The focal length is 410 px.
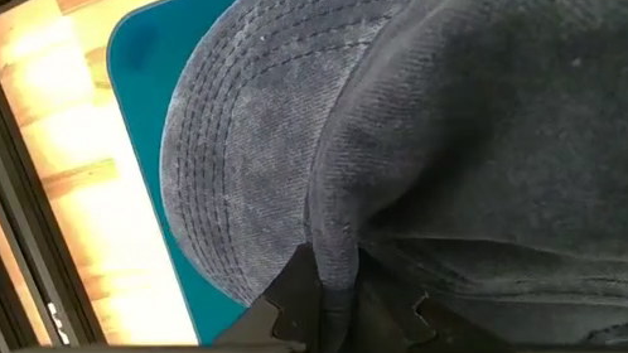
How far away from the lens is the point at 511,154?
97 millimetres

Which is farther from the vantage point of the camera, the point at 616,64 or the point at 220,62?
the point at 220,62

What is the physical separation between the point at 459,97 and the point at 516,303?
59 mm

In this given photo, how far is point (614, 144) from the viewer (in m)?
0.094

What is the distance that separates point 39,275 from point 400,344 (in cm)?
25.4

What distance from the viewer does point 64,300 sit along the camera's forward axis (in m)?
0.239

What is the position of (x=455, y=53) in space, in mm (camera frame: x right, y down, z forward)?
(28, -25, 84)

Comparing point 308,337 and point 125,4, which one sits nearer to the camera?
point 308,337

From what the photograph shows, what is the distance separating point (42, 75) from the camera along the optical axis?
0.227 meters

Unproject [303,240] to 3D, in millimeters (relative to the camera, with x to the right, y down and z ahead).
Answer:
(-3, 18, 111)

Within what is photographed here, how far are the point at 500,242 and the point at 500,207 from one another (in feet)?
0.037

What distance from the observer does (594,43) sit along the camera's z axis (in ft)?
0.283

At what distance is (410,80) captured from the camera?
84mm

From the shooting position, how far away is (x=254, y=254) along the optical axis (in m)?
0.118

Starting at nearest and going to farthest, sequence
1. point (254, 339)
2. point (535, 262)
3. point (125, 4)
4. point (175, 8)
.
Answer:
point (254, 339) < point (535, 262) < point (175, 8) < point (125, 4)

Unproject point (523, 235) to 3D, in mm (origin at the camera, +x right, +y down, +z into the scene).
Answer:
(51, 14, 100)

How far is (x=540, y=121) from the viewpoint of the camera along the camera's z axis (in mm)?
94

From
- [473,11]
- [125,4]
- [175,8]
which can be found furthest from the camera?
[125,4]

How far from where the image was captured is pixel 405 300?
2.89 inches

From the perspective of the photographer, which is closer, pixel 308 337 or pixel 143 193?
pixel 308 337

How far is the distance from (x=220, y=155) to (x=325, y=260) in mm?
47

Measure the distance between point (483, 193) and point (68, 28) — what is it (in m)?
0.228

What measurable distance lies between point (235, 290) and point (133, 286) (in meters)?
0.150
